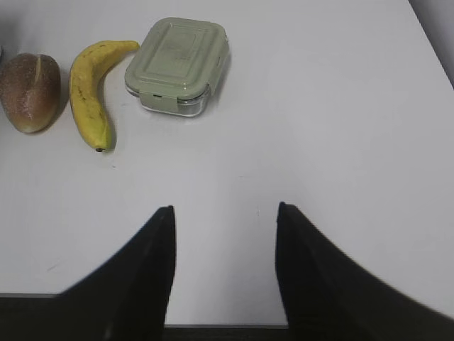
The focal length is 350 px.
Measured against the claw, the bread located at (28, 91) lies left.
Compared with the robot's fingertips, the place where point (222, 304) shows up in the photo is lower.
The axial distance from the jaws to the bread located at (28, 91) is 0.31 meters.
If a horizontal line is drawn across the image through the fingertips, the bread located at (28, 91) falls above it.
